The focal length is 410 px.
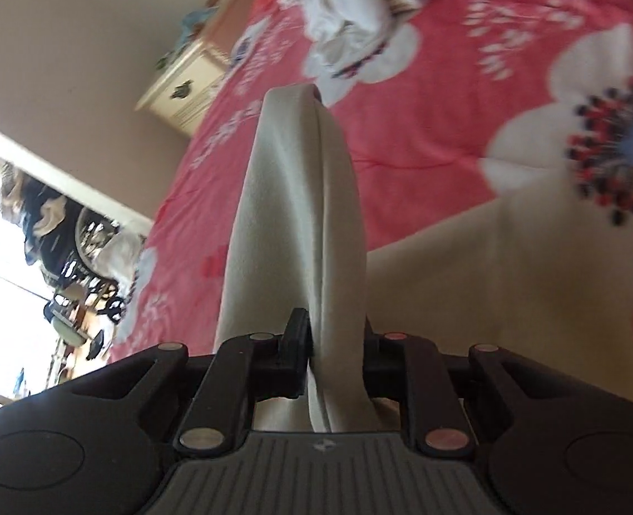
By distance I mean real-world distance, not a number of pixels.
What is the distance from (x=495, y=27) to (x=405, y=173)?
0.171 metres

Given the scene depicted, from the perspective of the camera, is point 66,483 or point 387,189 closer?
point 66,483

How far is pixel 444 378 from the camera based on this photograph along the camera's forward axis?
76 mm

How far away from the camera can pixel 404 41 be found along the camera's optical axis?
0.417 metres

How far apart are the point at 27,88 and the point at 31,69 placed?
0.275 ft

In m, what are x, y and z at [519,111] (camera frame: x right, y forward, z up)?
(0.153, 0.274, 0.108)

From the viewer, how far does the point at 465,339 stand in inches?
8.16

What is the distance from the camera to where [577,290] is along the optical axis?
187 millimetres

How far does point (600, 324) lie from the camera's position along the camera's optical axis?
0.176 m

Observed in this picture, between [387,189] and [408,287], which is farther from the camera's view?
[387,189]

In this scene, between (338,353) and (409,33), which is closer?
(338,353)

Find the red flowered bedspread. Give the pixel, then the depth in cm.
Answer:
(429, 155), 32.6 cm

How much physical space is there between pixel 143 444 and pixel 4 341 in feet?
10.895

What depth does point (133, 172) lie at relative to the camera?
1563 mm

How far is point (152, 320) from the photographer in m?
0.604

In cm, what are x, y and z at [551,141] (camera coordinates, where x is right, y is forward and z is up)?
(16.0, 24.4, 7.7)

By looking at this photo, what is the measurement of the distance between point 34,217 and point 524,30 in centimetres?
198.2

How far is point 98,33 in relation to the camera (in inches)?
56.34

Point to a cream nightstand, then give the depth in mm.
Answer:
(189, 88), 1275 mm
